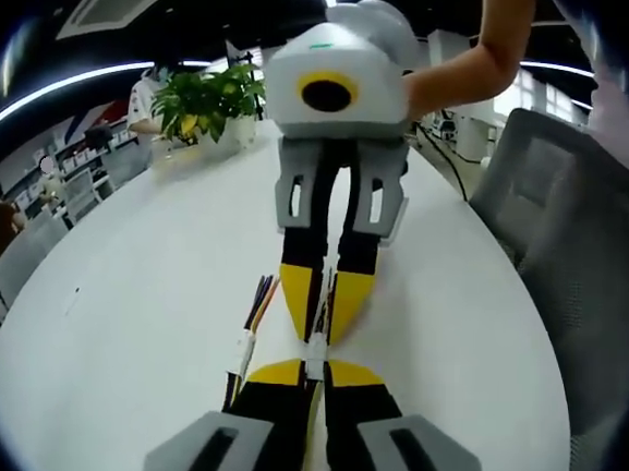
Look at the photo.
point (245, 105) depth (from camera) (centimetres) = 57.8
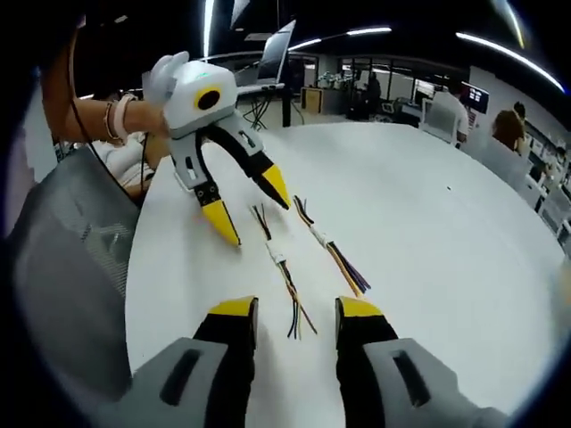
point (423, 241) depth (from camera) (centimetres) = 20.5
